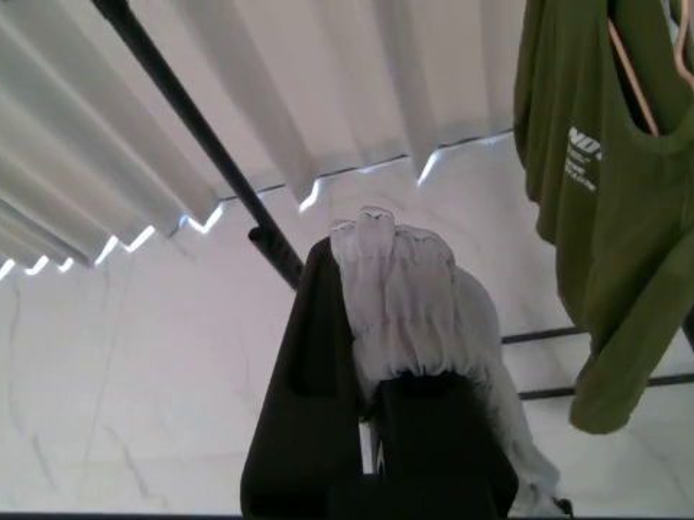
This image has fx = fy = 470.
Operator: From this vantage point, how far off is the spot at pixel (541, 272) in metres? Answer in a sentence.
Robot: Its depth is about 1.30 metres.
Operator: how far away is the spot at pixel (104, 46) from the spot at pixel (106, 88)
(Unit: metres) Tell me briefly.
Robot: About 0.12 metres.
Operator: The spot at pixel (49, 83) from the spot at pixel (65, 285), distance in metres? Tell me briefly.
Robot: Around 0.89 metres, point to point.
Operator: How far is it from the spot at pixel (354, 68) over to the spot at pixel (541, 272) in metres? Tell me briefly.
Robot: Just about 0.75 metres.
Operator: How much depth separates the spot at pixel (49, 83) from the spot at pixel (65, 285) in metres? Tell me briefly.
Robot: By about 0.59 metres.
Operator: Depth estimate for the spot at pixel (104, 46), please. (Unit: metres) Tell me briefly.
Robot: 1.17 metres, roughly.
